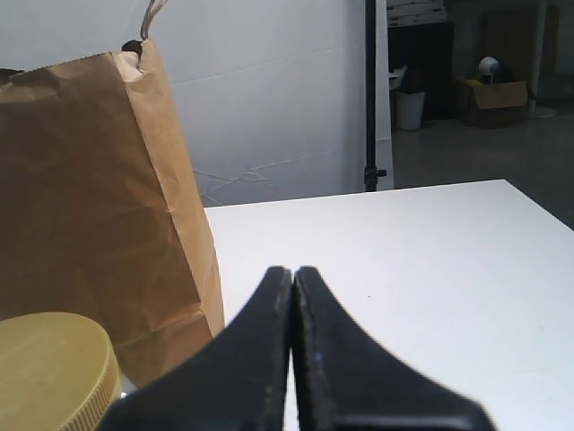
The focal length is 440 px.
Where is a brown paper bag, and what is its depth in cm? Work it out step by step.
Location: (106, 241)
Opposite edges: (63, 64), (126, 374)
Apparent size = sqrt((126 - 63)**2 + (374 - 64)**2) = 316 px
Real size ~ 22.1 cm
Distance = focal length * real size / apparent size = 440 * 22.1 / 316 = 30.8 cm
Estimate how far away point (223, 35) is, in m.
0.86
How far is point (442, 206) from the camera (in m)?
0.62
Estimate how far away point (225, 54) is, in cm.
87.6
